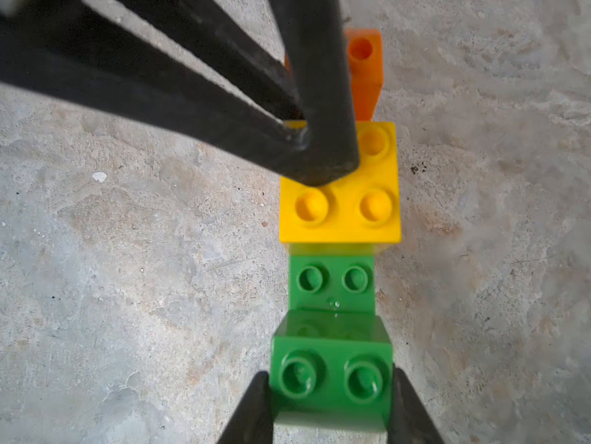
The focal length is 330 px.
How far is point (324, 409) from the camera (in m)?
0.086
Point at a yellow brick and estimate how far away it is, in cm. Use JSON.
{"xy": [348, 211], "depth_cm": 9.7}
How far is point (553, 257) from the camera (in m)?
0.226
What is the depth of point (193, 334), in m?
0.211
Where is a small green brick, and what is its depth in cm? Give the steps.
Pixel: (332, 351)
Endpoints: (270, 365), (392, 373)
Apparent size = sqrt((392 - 270)^2 + (373 - 365)^2) = 122 px
True size ≈ 3.2 cm
Depth = focal length * true size / apparent size = 330 * 3.2 / 122 = 8.7 cm
